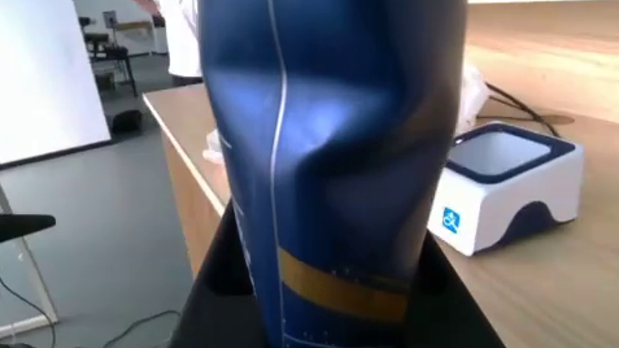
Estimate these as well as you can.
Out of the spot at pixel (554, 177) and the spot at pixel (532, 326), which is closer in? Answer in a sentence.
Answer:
It's the spot at pixel (532, 326).
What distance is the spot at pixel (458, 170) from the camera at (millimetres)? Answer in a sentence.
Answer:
The spot at pixel (458, 170) sits about 334mm away.
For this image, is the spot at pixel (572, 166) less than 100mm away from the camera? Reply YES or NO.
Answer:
NO
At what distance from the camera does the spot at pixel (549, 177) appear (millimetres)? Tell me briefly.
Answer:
331mm from the camera.
